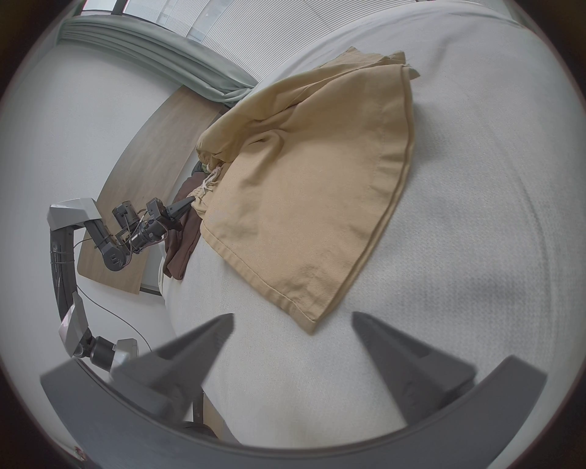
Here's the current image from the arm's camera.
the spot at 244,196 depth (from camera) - 17.8 cm.
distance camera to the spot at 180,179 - 83.7 cm.
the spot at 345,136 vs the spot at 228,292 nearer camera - The spot at 345,136.
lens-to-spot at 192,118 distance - 84.9 cm.
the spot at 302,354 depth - 9.0 cm.
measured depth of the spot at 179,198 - 45.5 cm.
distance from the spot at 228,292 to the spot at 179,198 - 45.6 cm.
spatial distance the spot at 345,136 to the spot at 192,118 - 127.6 cm.
